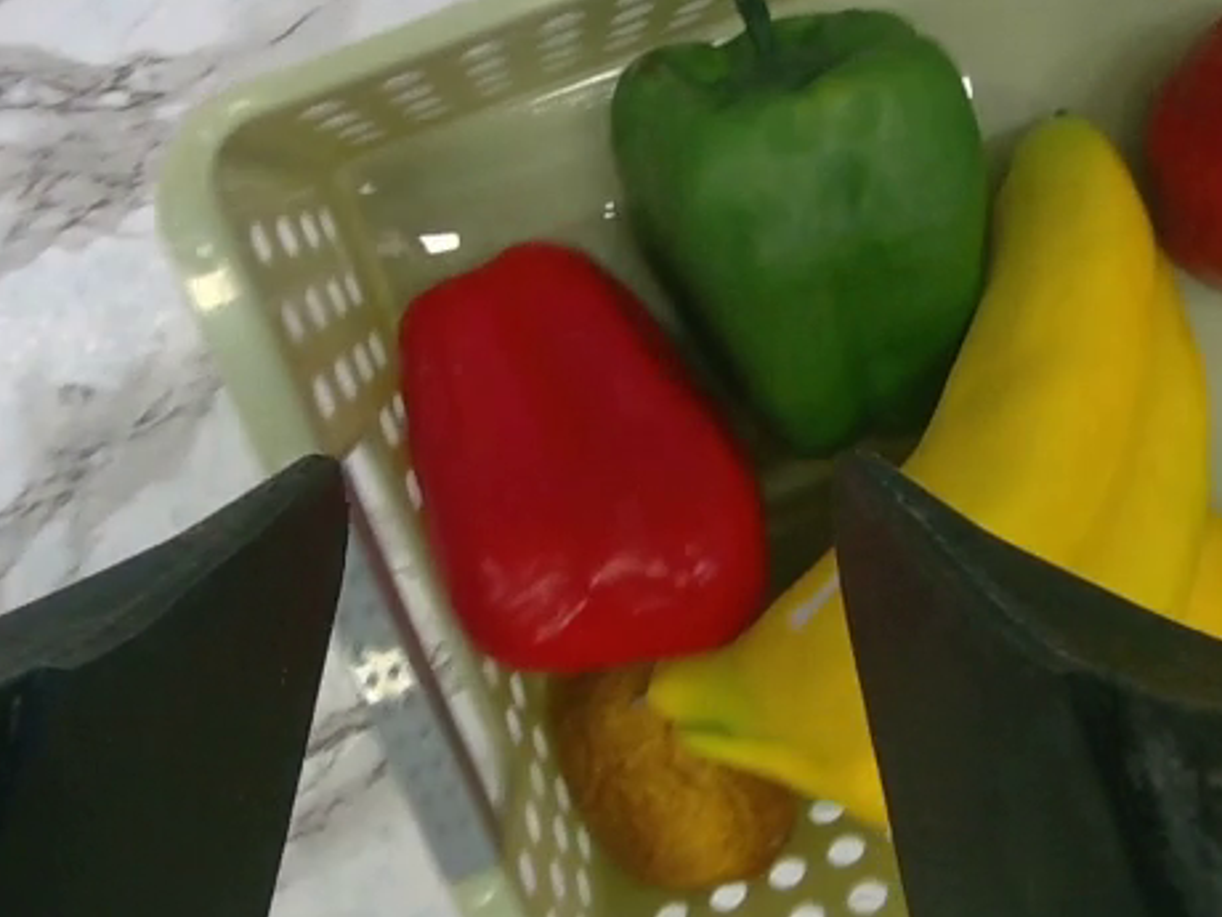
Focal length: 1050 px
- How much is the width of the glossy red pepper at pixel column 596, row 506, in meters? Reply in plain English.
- 0.061 metres
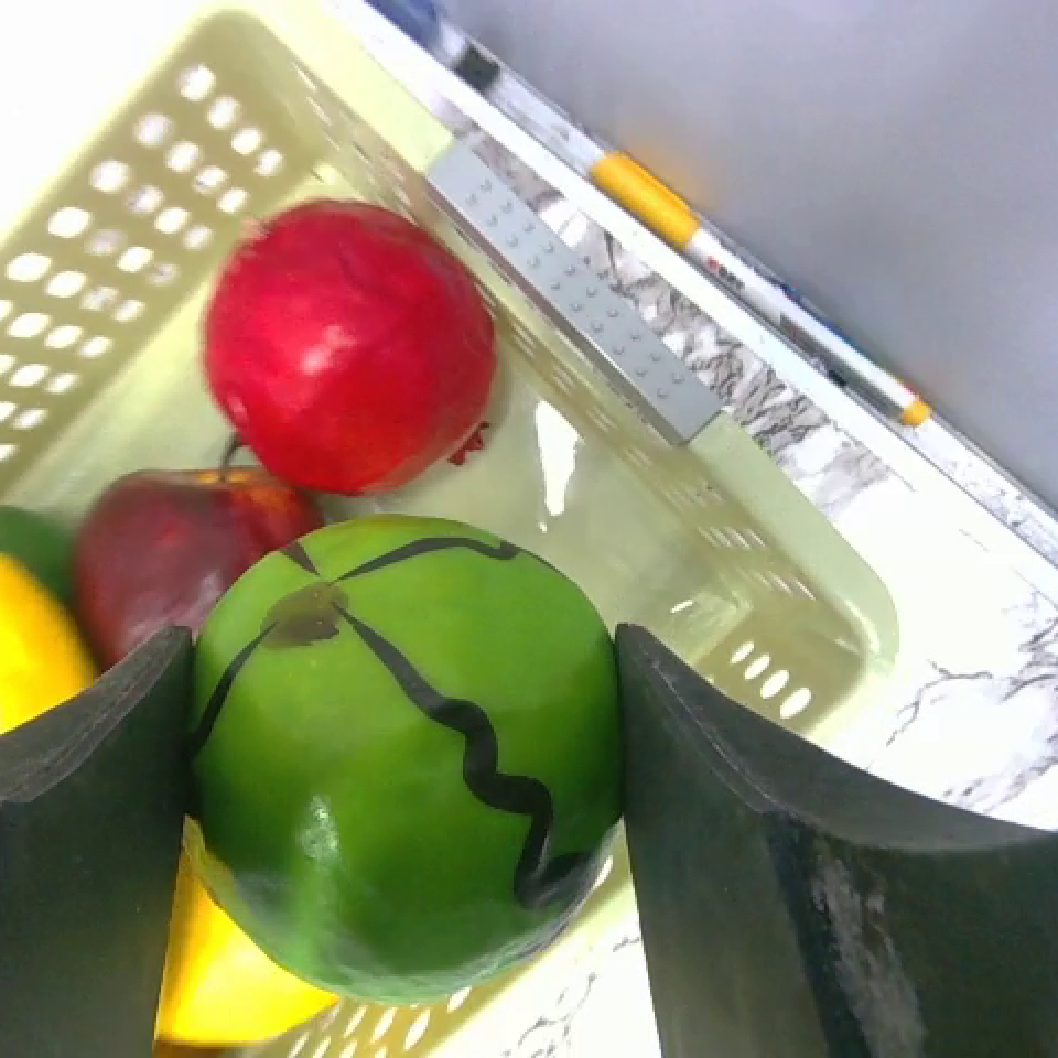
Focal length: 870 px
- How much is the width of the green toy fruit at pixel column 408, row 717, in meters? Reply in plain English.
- 0.060 metres
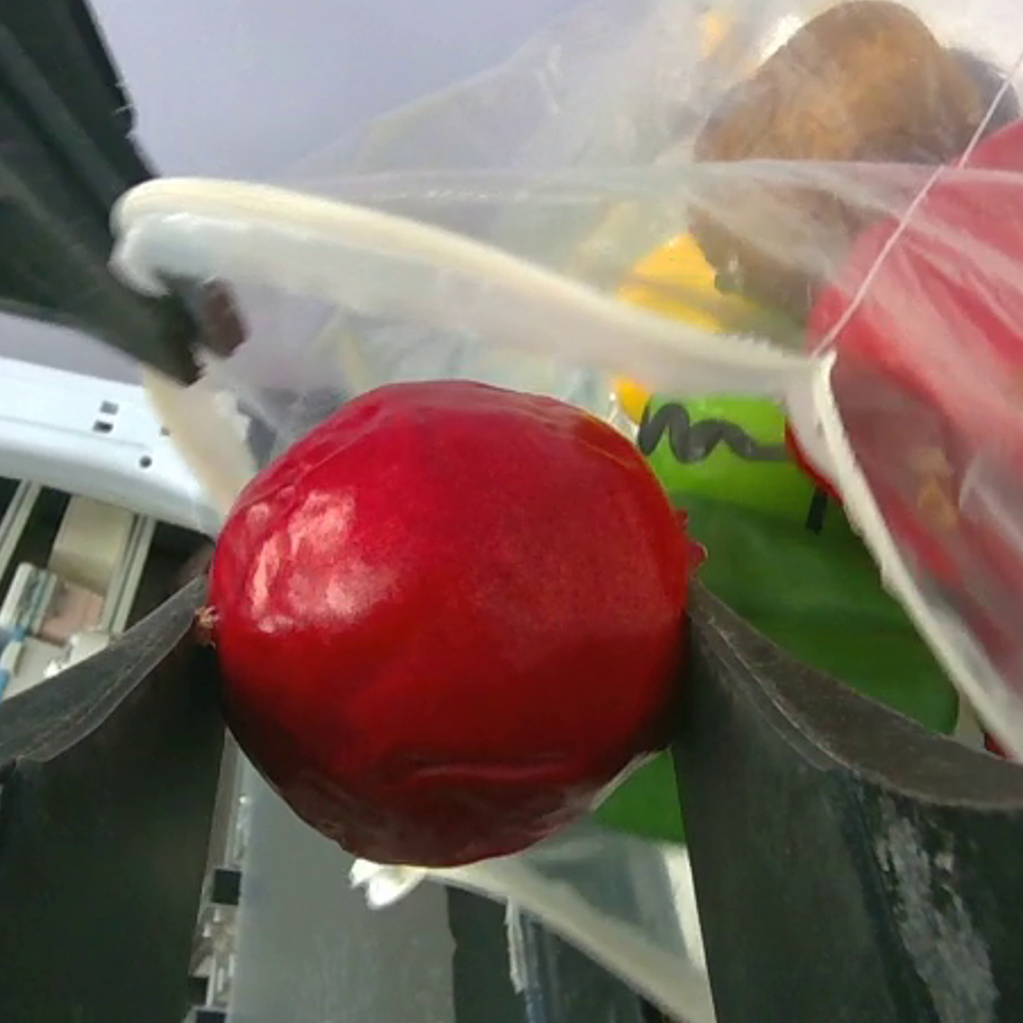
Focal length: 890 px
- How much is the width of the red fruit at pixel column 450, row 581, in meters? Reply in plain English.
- 0.066 metres
